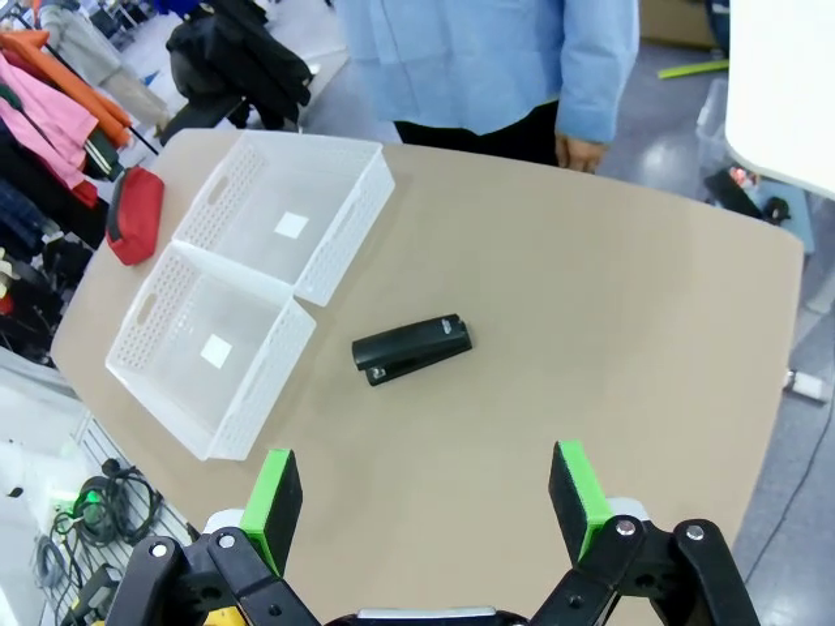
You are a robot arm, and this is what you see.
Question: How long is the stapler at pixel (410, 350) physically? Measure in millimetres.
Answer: 115

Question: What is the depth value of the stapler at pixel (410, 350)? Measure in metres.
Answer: 0.464

